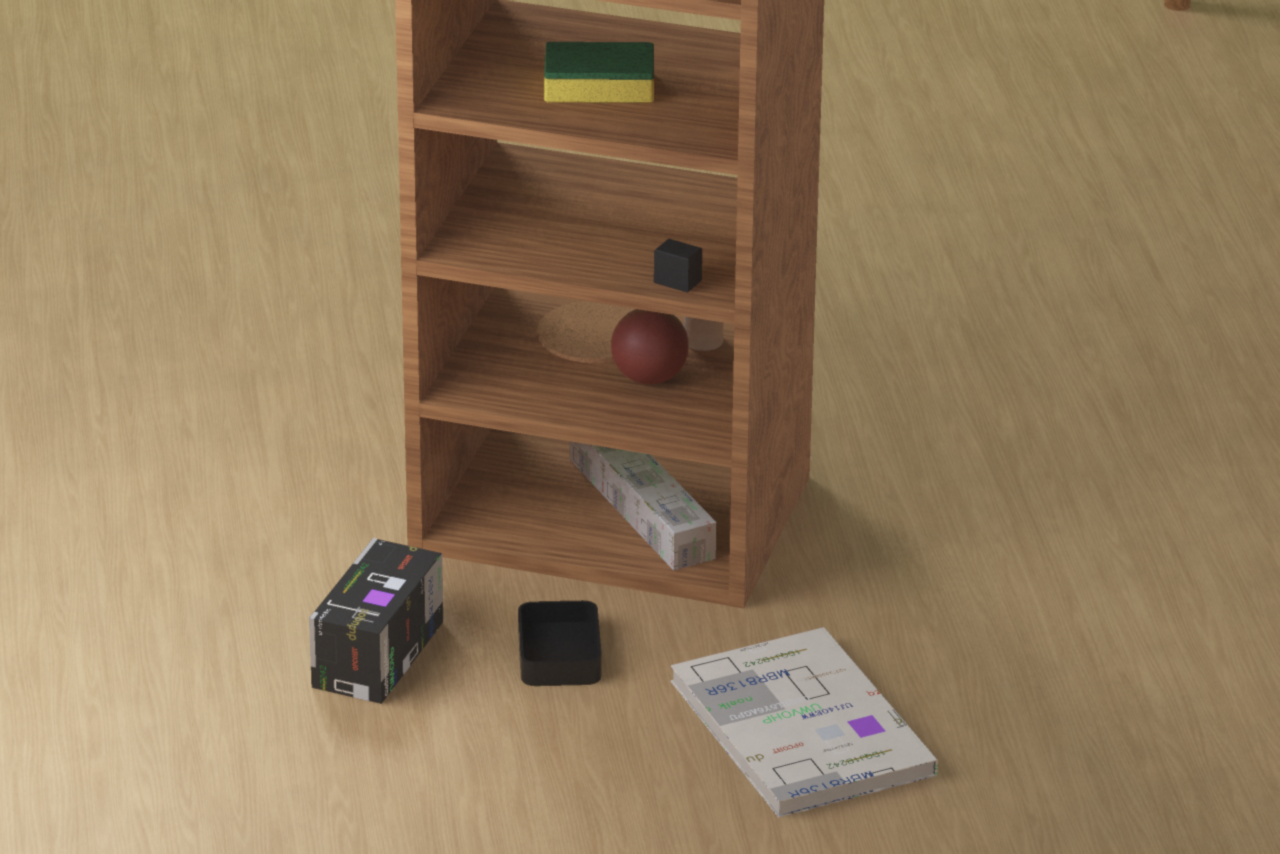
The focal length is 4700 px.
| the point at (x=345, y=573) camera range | 392 cm |
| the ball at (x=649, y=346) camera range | 398 cm |
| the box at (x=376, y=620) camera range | 386 cm |
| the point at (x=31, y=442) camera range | 422 cm |
